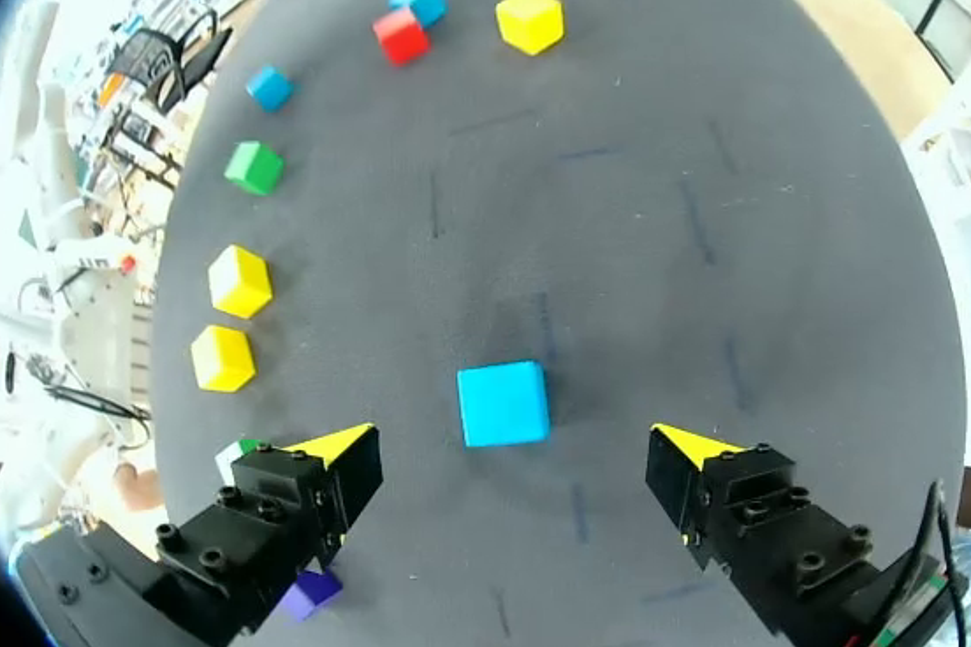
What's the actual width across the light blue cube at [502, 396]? Roughly 32 millimeters.
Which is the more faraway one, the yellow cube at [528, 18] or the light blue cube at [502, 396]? The yellow cube.
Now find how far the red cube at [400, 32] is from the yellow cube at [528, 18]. Roughly 94 millimeters.
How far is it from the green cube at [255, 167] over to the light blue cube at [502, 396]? Roughly 232 millimeters.
